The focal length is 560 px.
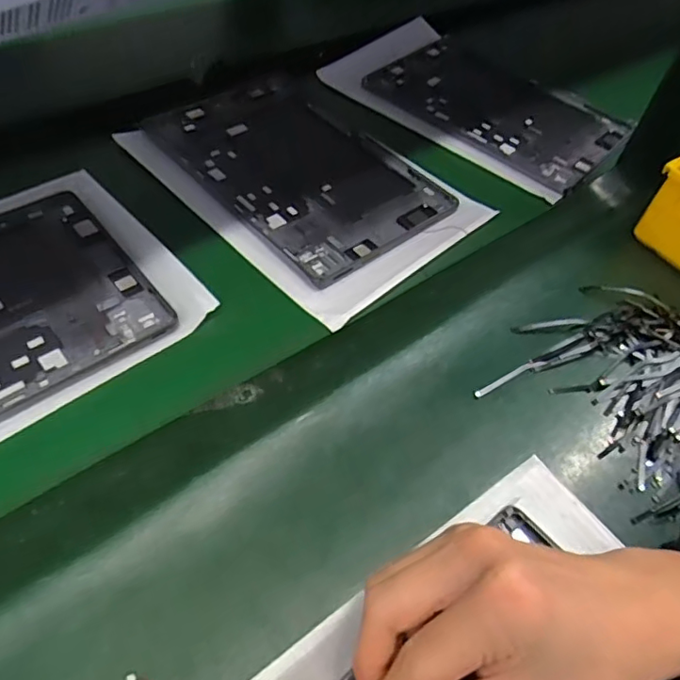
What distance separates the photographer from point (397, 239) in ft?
1.498

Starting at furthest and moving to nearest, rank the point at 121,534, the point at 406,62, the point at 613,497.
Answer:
the point at 406,62, the point at 613,497, the point at 121,534

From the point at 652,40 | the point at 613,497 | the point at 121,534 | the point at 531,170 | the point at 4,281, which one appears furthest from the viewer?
the point at 652,40

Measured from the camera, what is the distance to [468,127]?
22.66 inches

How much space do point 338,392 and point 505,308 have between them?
153 mm

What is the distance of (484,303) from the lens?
42.1 centimetres

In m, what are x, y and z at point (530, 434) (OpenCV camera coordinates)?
(0.122, 0.061, 0.361)

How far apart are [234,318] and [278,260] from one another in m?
0.064

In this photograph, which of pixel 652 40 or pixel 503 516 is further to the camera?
pixel 652 40

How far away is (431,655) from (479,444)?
0.159 meters

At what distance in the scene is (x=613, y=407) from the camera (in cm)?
38.1

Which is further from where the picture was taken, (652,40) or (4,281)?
(652,40)

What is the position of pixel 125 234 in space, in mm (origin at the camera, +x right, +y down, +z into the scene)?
(-161, -79, 424)

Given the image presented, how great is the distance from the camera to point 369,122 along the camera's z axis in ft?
1.839

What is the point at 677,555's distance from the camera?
26.8cm

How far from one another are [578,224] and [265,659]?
412mm

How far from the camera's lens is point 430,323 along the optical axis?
0.405 meters

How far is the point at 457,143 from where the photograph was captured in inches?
21.86

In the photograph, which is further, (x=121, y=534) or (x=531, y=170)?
(x=531, y=170)

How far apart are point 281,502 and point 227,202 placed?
26.4cm

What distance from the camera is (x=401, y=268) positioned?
435mm

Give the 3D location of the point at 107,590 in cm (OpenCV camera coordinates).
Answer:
(-11.4, 12.2, 27.5)

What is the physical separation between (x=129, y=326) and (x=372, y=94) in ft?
1.245
